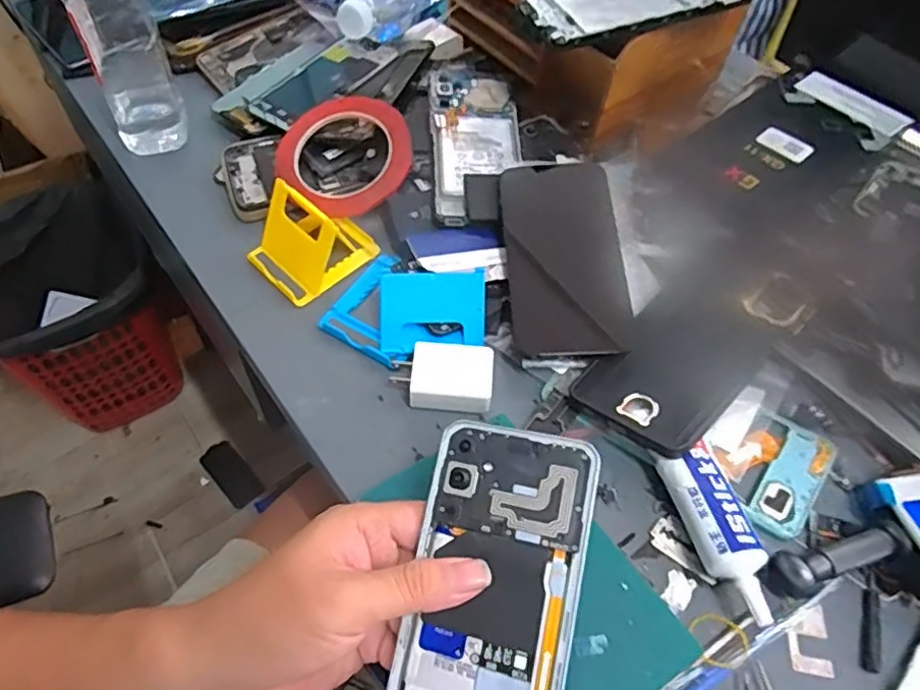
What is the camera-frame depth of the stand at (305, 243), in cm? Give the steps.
Edge pixels: (272, 194), (377, 256)
Real span parallel to the image plane ≈ 9.2 cm
Span in pixels = sqrt((377 - 272)^2 + (256 - 194)^2) = 122 px
Focal length ≈ 620 px
Depth = focal length * real span / span in pixels = 620 * 9.2 / 122 = 46.8 cm
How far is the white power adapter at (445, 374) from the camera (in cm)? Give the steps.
Edge pixels: (408, 378), (493, 378)
Real span parallel to the image plane ≈ 5.5 cm
Span in pixels = 493 - 408 = 85 px
Depth = focal length * real span / span in pixels = 620 * 5.5 / 85 = 40.1 cm
